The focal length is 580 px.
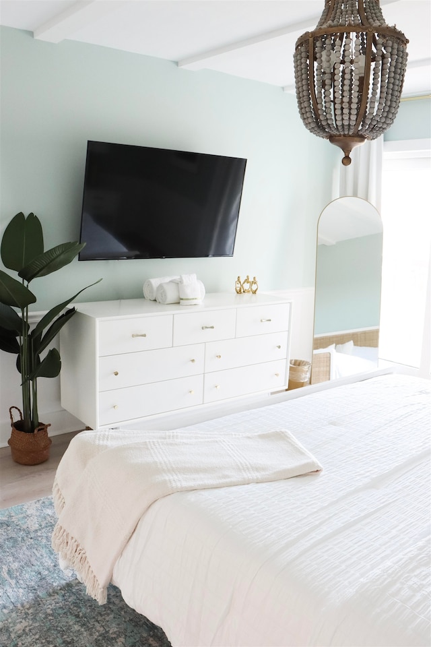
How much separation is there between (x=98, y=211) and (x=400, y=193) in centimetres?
267

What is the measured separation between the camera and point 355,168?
4.80m

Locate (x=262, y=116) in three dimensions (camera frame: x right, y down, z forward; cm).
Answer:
(35, -155, 435)

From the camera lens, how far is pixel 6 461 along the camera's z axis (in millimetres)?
3260

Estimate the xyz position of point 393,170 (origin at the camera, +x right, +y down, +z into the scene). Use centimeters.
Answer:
(148, -127, 480)

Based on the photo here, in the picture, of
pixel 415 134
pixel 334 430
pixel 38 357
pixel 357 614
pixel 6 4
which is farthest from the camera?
pixel 415 134

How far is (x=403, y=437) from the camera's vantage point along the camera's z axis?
2125 millimetres

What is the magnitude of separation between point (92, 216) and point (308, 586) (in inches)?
104

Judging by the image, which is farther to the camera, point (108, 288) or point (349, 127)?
point (108, 288)

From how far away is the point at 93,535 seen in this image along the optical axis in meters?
1.74

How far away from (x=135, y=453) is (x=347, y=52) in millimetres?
1258

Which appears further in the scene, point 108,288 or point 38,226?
point 108,288

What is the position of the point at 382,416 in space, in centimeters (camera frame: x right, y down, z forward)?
(67, 37, 232)

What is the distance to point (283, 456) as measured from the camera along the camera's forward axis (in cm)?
184

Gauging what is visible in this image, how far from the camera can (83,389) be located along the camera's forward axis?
3336 millimetres

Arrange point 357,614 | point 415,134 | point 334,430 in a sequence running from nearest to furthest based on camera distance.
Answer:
point 357,614, point 334,430, point 415,134

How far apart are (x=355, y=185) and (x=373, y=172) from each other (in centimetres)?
19

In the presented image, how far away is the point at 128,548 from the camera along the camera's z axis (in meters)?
1.64

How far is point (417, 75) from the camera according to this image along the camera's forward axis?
12.8ft

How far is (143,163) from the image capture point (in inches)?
140

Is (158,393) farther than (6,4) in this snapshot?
Yes

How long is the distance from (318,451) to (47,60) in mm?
2638

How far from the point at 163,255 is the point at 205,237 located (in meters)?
0.36
